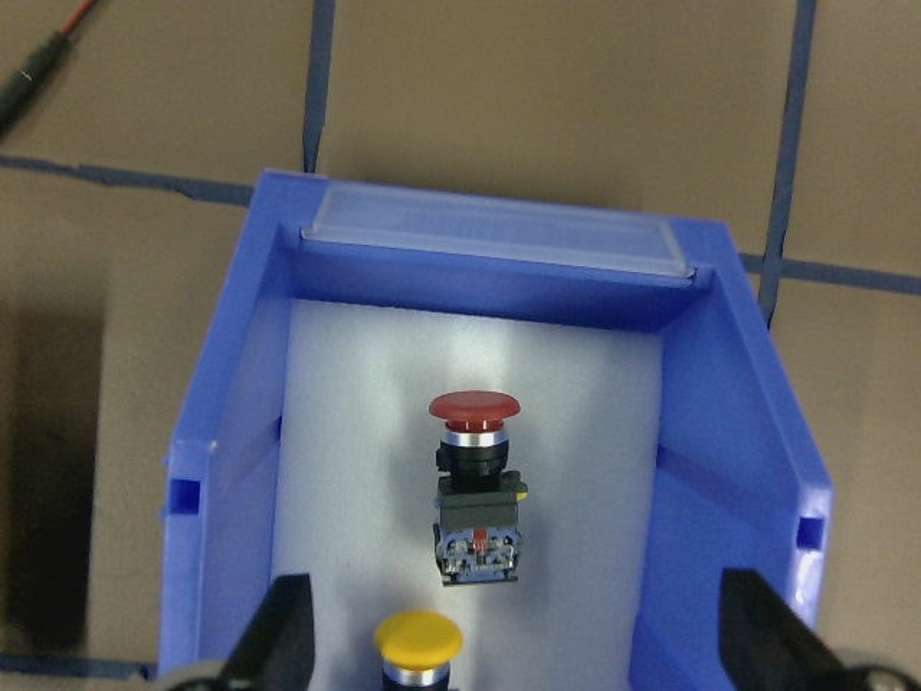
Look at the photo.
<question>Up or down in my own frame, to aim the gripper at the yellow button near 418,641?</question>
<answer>Go down.</answer>
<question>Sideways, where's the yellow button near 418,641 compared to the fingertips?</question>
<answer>Close to 3.2 cm to the left.</answer>
